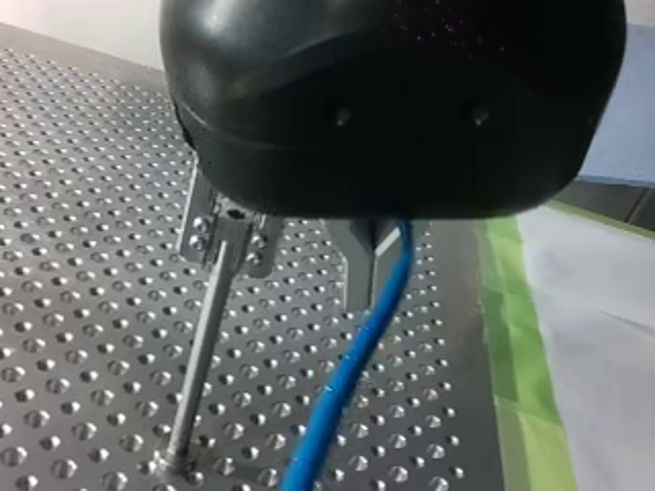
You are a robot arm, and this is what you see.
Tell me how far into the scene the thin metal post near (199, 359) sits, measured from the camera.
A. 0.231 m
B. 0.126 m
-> A.
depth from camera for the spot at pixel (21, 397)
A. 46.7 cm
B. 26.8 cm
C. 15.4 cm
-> B.
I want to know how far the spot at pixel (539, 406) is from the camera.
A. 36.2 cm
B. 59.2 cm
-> A.
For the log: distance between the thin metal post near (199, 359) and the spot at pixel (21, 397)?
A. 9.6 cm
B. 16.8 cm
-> A.
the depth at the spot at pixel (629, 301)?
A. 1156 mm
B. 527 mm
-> B.
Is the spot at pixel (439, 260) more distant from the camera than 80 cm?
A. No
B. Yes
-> A.
